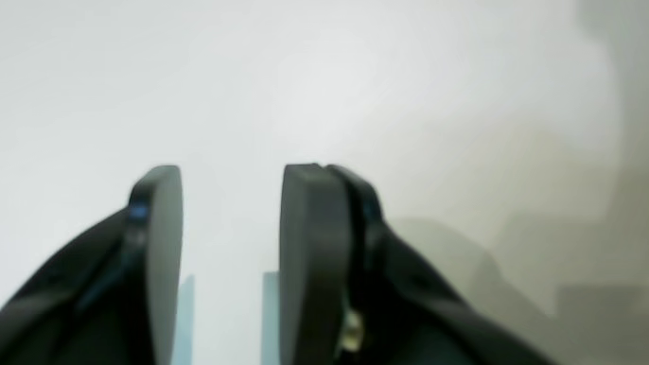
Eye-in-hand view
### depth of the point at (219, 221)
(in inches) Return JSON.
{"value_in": 7.2}

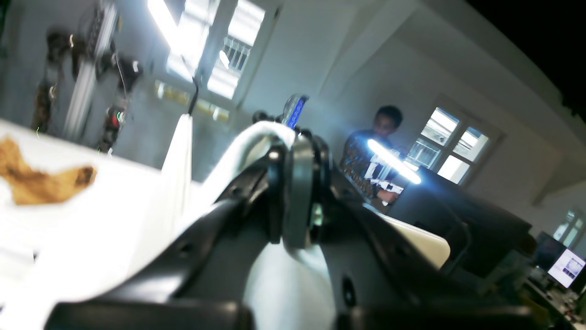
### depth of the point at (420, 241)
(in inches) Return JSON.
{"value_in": 28.4}

